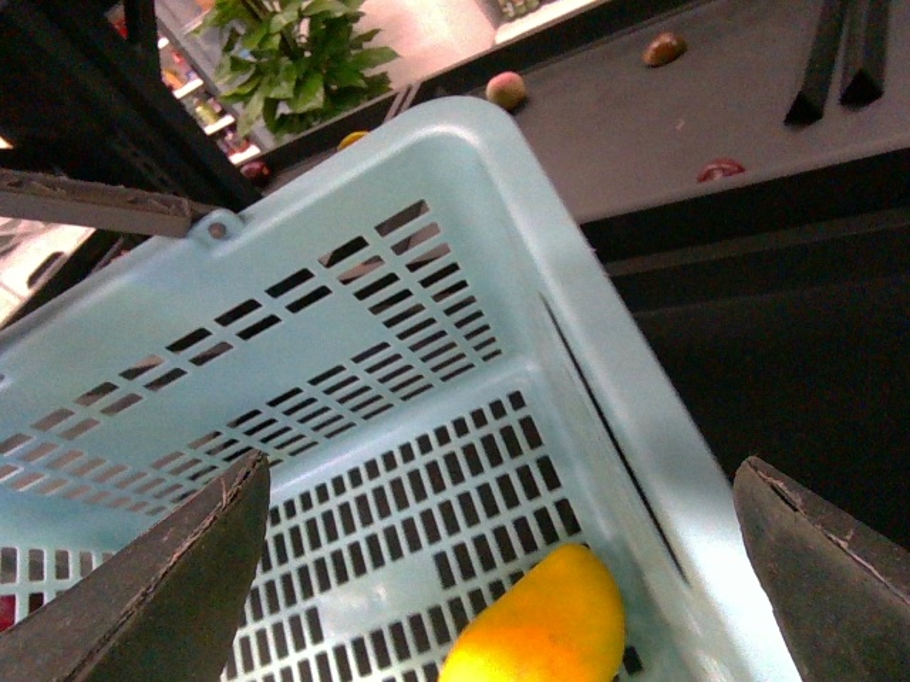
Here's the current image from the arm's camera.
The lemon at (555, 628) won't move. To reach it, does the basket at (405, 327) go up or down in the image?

Down.

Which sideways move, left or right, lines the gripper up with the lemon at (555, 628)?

Right.

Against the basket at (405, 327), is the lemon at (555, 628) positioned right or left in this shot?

Right.

